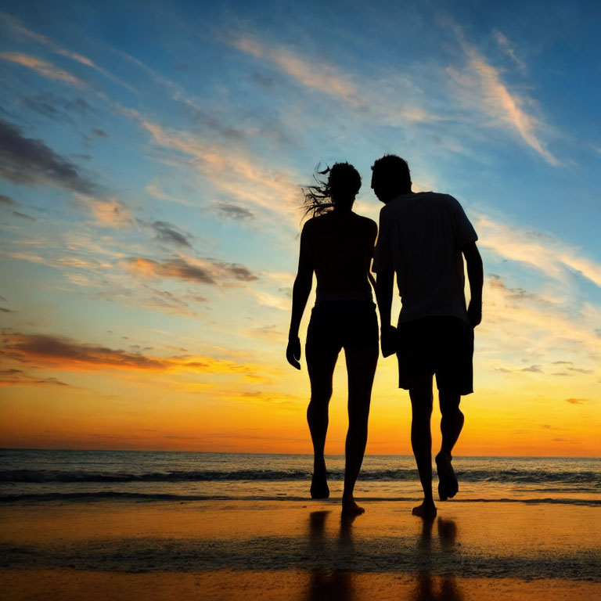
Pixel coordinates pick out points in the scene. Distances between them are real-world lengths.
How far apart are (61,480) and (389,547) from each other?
10767 mm

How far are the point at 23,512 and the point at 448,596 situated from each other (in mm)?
3197

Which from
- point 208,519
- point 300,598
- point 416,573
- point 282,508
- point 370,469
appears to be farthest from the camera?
point 370,469

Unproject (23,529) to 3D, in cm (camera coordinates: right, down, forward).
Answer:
(-148, 122, 303)

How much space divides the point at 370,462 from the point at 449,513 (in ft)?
88.9

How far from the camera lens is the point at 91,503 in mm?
4555

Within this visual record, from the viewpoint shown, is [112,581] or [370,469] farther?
[370,469]

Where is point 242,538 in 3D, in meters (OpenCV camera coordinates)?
(-0.28, 1.15, 2.75)

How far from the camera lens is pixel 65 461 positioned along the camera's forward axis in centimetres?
2717

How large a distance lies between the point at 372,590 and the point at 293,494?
15.5 feet

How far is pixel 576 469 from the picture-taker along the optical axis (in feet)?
74.4

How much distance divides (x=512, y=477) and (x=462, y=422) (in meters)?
12.3

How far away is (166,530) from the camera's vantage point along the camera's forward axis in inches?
120

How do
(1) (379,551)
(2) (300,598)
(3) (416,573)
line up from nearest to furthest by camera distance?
1. (2) (300,598)
2. (3) (416,573)
3. (1) (379,551)

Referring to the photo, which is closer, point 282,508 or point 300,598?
point 300,598

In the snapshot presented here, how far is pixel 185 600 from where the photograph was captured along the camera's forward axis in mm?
1587

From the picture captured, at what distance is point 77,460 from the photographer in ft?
90.3

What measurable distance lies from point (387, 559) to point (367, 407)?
1.73m

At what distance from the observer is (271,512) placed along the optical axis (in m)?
3.92

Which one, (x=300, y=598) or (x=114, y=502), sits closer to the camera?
(x=300, y=598)

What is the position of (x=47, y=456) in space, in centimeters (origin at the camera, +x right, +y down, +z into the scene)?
(-1425, 879, 3198)

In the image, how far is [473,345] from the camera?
12.1ft

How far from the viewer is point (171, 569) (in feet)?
6.62
